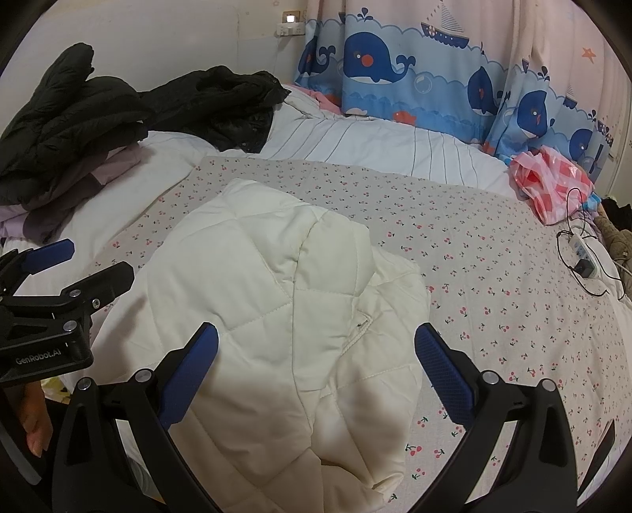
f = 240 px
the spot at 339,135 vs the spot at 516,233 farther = The spot at 339,135.
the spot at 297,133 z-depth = 75.2 cm.
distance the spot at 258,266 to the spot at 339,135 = 69.4 cm.
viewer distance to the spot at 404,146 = 70.1 cm.
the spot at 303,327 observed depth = 18.6 cm.
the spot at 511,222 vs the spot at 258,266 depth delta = 27.9 cm.
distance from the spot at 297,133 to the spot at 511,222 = 71.7 cm.
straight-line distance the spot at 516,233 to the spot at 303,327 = 57.1 cm.
